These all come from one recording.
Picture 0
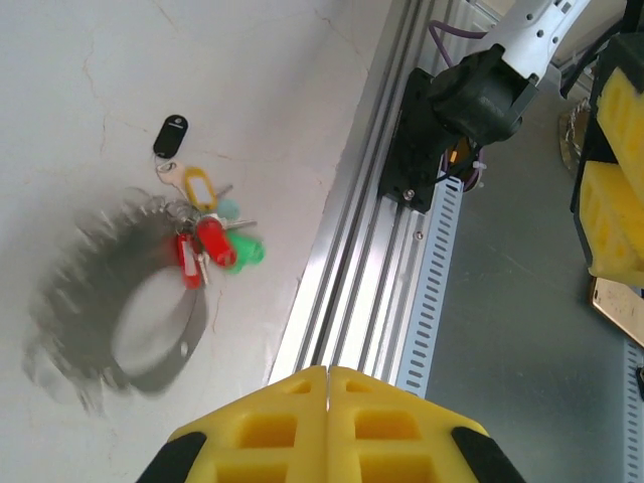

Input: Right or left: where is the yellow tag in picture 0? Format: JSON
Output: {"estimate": "left"}
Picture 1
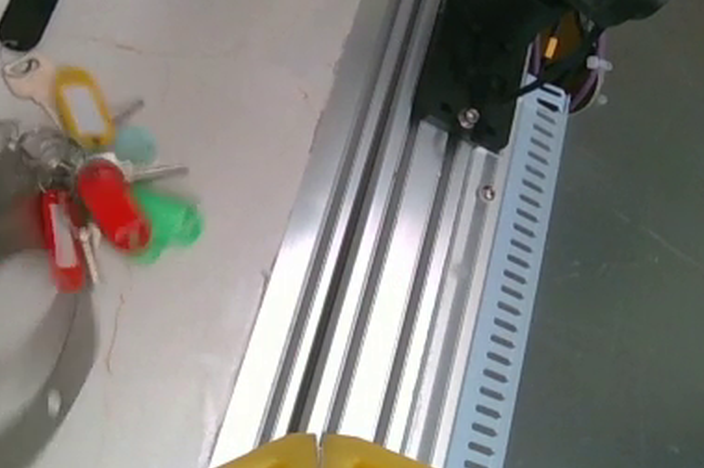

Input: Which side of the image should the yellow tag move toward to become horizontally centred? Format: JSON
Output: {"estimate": "right"}
